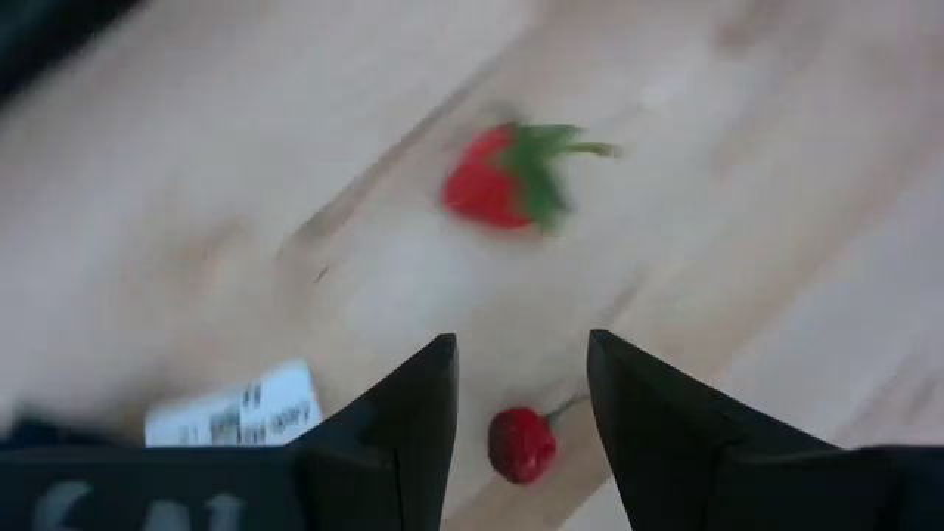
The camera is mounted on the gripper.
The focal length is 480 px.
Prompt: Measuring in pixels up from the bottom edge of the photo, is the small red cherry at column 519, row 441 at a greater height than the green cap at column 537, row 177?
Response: no

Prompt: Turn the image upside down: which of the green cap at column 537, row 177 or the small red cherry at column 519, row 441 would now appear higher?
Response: the small red cherry

